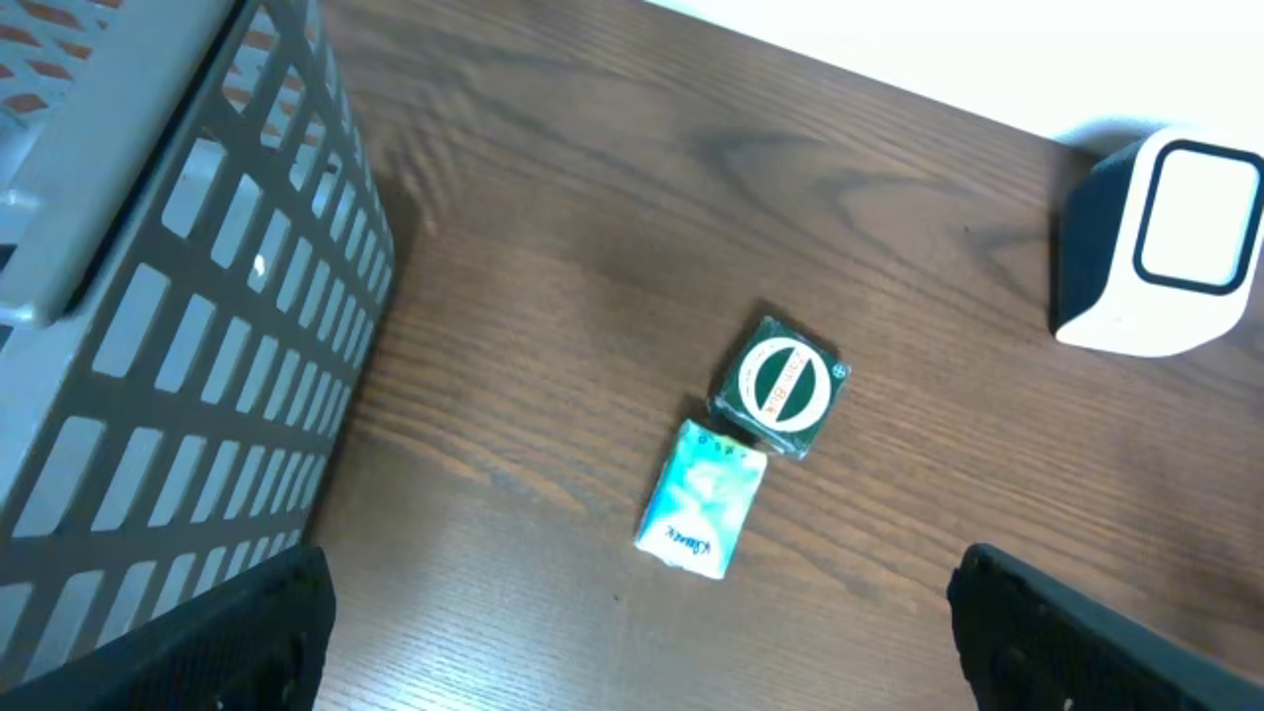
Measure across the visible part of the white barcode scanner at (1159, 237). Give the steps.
Real size ≈ 14.6 cm
Edges: (1149, 356), (1170, 128)
Apparent size = √((1170 − 1149)² + (356 − 128)²) = 229 px
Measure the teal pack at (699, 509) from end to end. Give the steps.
Real size ≈ 7.4 cm
Edges: (676, 565), (729, 439)
Apparent size = √((729 − 676)² + (565 − 439)²) = 137 px
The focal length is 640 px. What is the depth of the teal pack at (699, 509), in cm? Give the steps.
Depth = focal length × real size / apparent size = 640 × 7.4 / 137 = 34.6 cm
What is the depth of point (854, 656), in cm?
37.2
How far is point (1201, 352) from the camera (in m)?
0.443
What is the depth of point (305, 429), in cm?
29.6
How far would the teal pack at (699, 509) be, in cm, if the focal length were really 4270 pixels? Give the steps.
Depth = focal length × real size / apparent size = 4270 × 7.4 / 137 = 230.6 cm
